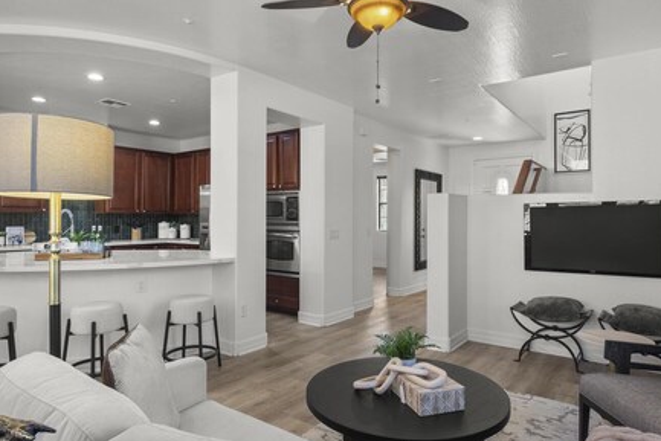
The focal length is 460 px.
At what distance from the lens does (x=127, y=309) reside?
3851mm

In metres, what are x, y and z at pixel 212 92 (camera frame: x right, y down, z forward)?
(-1.10, -1.20, 4.34)

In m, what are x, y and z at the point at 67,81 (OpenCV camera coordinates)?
(-2.71, -1.43, 4.80)

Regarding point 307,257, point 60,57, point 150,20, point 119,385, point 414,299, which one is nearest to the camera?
point 119,385

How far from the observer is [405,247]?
7435mm

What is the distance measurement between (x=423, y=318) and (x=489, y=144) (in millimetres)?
4300

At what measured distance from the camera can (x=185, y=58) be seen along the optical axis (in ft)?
12.5

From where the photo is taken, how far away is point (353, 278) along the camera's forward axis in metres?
5.96

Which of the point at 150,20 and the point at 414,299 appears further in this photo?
the point at 414,299

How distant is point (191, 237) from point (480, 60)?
539 centimetres

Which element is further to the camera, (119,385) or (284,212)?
(284,212)

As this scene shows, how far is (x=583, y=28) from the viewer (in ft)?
10.8

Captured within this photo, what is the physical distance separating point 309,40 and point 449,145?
5811 mm

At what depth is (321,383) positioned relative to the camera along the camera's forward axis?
7.27 ft

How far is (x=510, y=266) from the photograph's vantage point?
446cm

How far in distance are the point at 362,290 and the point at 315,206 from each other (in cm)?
152

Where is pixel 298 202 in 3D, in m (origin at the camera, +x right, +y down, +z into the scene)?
(-0.38, -0.22, 5.56)

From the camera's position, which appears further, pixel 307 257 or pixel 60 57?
pixel 307 257

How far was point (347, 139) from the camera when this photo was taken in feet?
18.5

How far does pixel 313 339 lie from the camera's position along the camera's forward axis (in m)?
4.70

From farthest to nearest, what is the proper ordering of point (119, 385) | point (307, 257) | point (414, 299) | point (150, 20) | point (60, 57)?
point (414, 299) > point (307, 257) > point (60, 57) > point (150, 20) > point (119, 385)

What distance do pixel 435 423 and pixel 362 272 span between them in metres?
4.43

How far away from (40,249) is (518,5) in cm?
533
